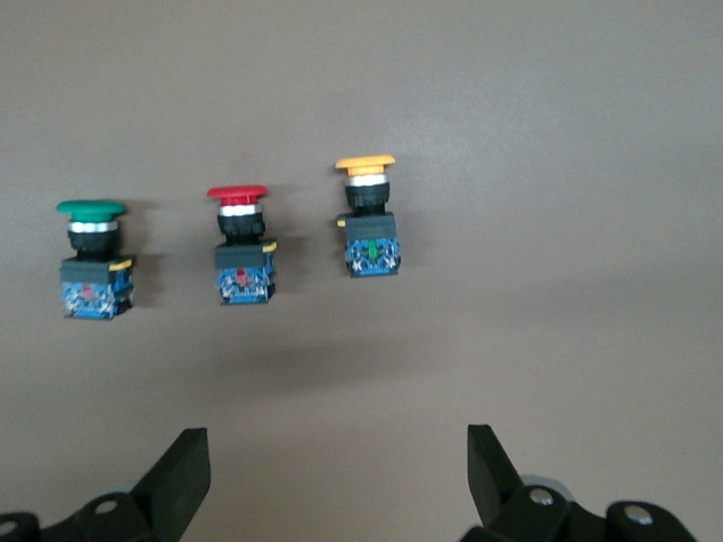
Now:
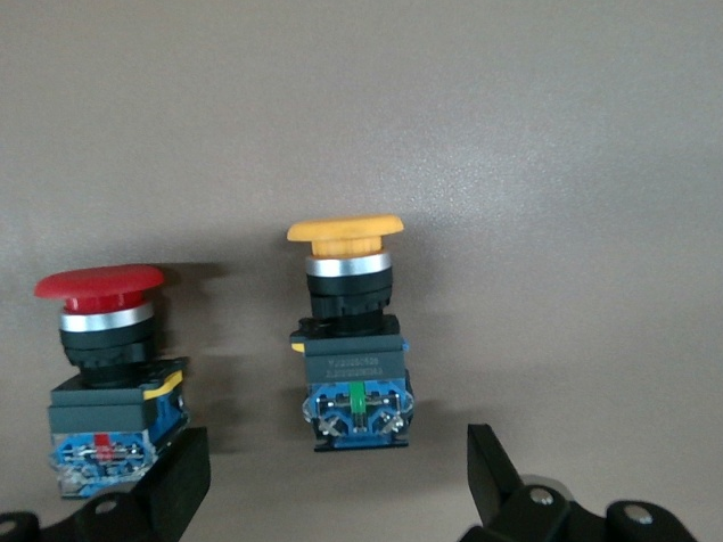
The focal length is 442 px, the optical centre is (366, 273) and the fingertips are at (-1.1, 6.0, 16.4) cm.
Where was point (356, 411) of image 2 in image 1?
[372, 256]
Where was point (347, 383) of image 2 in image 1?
[367, 241]
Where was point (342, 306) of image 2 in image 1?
[363, 201]
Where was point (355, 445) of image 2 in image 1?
[371, 273]
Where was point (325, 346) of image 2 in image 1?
[355, 221]
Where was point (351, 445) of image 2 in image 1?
[369, 273]
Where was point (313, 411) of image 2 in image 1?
[350, 256]
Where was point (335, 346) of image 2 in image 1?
[360, 221]
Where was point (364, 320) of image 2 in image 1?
[375, 208]
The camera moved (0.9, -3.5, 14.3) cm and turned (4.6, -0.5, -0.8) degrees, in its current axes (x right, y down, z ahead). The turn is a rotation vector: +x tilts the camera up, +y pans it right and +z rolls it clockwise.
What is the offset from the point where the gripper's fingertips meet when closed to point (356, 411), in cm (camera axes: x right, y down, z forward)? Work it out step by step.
Match in image 1: (372, 256)
Lens distortion: small
Without the rotation = (372, 256) rotated by (-4.6, 0.5, 0.8) degrees = (376, 292)
Shift in y = 292 - 411 = -119 px
Pixels from centre = 292 - 273 = 19 px
Depth = (focal length * move down - pixels from centre * move ahead) / shift = (442 * (-3.5) - 19 * 14.3) / (-119) = (-1547 - 271.7) / (-119) = -1818.7 / (-119) = 15.3 cm
Right of the camera = (x - centre x) * depth / focal length = (356 - 366) * 15.3 / 442 = -0.3 cm
Down from the camera = (y - centre y) * depth / focal length = (411 - 273) * 15.3 / 442 = 4.8 cm
From the fingertips = (right, down, depth) - fingertips = (-0.3, 4.8, 15.3) - (-1.1, 6.0, 16.4) = (0.8, -1.2, -1.1) cm
Between the fingers? maybe
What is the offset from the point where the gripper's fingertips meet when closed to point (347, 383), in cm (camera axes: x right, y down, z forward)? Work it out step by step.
Match in image 1: (367, 241)
Lens distortion: small
Without the rotation = (367, 241) rotated by (-4.6, 0.5, 0.8) degrees = (371, 277)
Shift in y = 277 - 383 = -106 px
Pixels from centre = 277 - 273 = 4 px
Depth = (focal length * move down - pixels from centre * move ahead) / shift = (442 * (-3.5) - 4 * 14.3) / (-106) = (-1547 - 57.2) / (-106) = -1604.2 / (-106) = 15.1 cm
Right of the camera = (x - centre x) * depth / focal length = (347 - 366) * 15.1 / 442 = -0.6 cm
Down from the camera = (y - centre y) * depth / focal length = (383 - 273) * 15.1 / 442 = 3.8 cm
From the fingertips = (right, down, depth) - fingertips = (-0.6, 3.8, 15.1) - (-1.1, 6.0, 16.4) = (0.5, -2.2, -1.3) cm
Between the fingers? no
